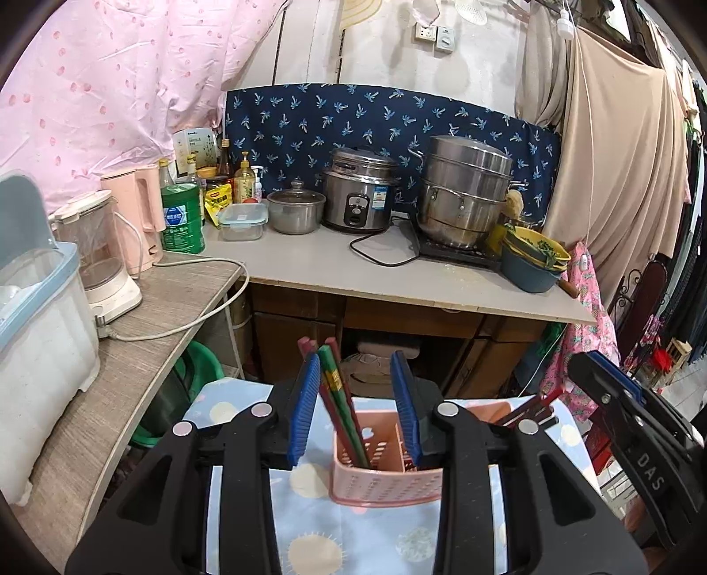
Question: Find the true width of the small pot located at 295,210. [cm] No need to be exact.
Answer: 18 centimeters

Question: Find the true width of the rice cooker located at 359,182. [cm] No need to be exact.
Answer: 23 centimeters

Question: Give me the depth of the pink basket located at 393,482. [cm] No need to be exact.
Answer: 20 centimeters

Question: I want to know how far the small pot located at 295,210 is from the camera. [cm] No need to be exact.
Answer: 78 centimeters

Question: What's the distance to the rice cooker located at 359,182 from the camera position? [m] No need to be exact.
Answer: 0.78 meters

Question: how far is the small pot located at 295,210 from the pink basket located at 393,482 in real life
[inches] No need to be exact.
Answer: 29 inches

